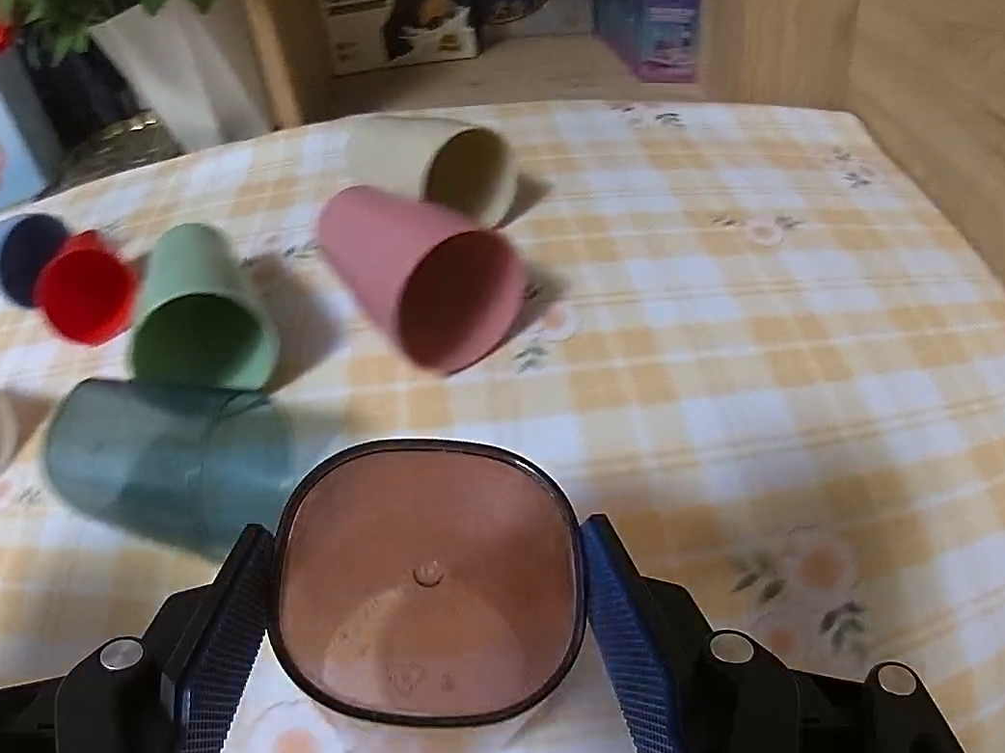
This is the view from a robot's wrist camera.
[request] The beige cup @ 472,184 is where the green cup @ 203,328 has to end up. Which way does it move, left or right?
[reply] right
[request] From the camera's view, compared with the red cup @ 434,280, is the green cup @ 203,328 right or left?
[reply] left
[request] To head to the green cup @ 203,328, should the beige cup @ 472,184 move down or up in the image?
[reply] down
[request] From this view, does the red cup @ 434,280 appear wider than 0.1 m?
[reply] no
